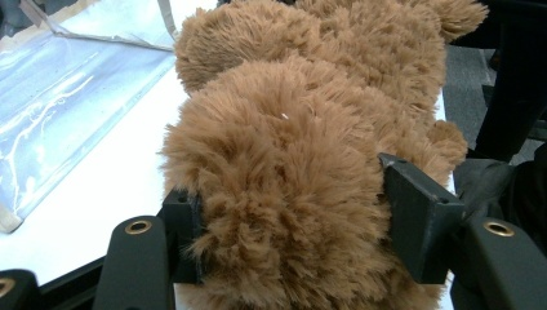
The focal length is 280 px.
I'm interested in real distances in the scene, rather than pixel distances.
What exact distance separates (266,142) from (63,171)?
0.732 ft

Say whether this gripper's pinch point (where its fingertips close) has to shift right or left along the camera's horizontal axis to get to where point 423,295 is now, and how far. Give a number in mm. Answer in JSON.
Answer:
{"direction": "right", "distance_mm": 36}

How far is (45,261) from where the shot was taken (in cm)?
17.9

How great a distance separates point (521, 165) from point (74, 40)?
585 millimetres

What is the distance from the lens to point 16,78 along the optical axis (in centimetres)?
31.0

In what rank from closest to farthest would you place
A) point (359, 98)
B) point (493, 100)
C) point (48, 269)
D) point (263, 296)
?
point (263, 296) < point (359, 98) < point (48, 269) < point (493, 100)

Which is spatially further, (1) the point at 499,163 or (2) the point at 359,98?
(1) the point at 499,163

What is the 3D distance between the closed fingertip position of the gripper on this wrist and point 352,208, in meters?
0.036

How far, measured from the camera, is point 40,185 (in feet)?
0.715

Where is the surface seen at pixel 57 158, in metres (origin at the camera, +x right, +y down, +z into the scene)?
(-0.183, 0.003, 0.235)

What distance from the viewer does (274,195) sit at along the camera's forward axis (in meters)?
0.077

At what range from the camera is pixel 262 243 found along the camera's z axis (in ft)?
0.247

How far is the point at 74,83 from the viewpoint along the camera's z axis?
0.991 ft

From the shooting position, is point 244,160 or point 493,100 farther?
point 493,100

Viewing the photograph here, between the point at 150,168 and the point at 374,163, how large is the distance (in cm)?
19.1

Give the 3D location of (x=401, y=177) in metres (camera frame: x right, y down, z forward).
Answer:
(0.038, 0.007, 0.082)

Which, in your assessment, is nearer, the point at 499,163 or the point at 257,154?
the point at 257,154

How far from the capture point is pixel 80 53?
1.118 ft

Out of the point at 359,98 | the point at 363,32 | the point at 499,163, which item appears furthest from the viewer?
the point at 499,163

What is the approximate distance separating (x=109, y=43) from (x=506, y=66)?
21.07 inches

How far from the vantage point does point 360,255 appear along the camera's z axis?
8.0 cm

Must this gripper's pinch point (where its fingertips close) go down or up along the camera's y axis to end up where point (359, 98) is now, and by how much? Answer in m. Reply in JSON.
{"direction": "up", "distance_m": 0.027}

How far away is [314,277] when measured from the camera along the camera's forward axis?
77 millimetres

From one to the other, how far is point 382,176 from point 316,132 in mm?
26

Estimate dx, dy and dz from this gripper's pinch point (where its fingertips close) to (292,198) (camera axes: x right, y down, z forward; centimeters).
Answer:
(-0.4, 0.4, -3.6)

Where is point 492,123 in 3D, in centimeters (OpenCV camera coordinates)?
(35.4, -5.2, 45.0)

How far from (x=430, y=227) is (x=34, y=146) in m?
0.305
